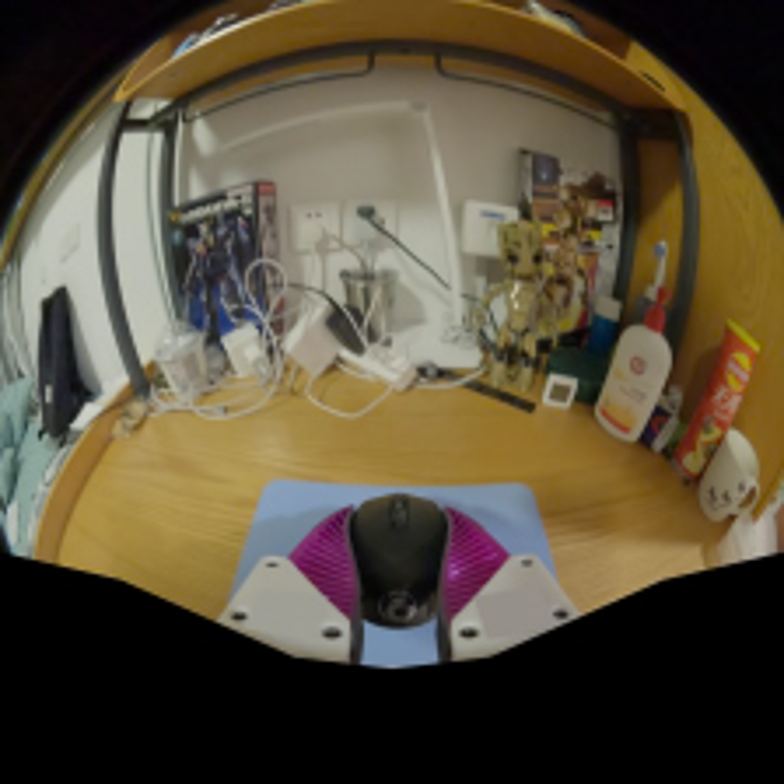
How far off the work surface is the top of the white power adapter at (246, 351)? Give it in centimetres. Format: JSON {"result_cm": 6.2}
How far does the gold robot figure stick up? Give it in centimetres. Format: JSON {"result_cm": 21.7}
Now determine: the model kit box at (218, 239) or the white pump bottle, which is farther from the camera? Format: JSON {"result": "model kit box"}
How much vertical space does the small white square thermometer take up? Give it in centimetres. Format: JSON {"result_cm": 3.9}
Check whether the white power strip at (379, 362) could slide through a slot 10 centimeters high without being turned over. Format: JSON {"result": true}
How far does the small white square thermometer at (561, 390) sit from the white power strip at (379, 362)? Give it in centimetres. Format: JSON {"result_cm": 25.2}
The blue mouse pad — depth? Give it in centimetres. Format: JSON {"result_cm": 25.5}
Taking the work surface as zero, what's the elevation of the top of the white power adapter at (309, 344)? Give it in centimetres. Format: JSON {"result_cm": 10.1}
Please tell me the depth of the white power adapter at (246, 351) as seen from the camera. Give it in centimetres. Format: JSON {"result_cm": 43.3}
